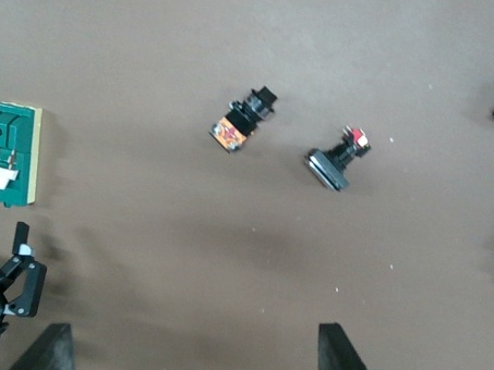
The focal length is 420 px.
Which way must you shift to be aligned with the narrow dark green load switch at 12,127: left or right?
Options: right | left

left

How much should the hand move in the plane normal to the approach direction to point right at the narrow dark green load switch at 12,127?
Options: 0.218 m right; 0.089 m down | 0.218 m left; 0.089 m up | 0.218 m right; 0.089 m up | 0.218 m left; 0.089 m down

0.218 m left; 0.089 m up

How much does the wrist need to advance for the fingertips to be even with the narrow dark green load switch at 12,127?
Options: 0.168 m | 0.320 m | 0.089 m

0.320 m

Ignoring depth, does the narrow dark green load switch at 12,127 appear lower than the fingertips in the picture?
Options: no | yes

no

